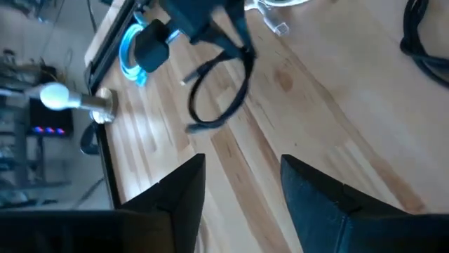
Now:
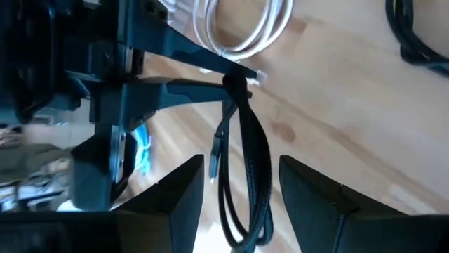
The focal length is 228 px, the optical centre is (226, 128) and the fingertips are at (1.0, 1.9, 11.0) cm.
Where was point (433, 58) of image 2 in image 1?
[419, 52]
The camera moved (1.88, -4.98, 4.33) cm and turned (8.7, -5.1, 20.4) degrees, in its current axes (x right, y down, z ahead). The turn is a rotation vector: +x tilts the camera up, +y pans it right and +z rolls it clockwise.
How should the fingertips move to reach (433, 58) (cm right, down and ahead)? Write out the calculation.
Same point in image 1: (419, 52)
Lens distortion: small
Corrected for the turn = (419, 52) rotated by (-8.7, 5.1, -20.4) degrees = (408, 18)
Parallax in y = 18 - 58 = -40 px
Pixels from centre = 18 - 128 = -110 px
Depth = (focal length * move down - pixels from centre * move ahead) / parallax = (228 * (-4.98) - (-110) * 4.33) / (-40) = (-1135.44 - (-476.3)) / (-40) = -659.14 / (-40) = 16.5 cm
Right of the camera ≈ 15.2 cm
Down from the camera ≈ -5.2 cm
Offset = (right, down, depth) - fingertips = (15.2, -5.2, 16.5) - (1.0, 1.9, 11.0) = (14.2, -7.1, 5.5) cm
If I closed now, would that point be between the fingertips? no
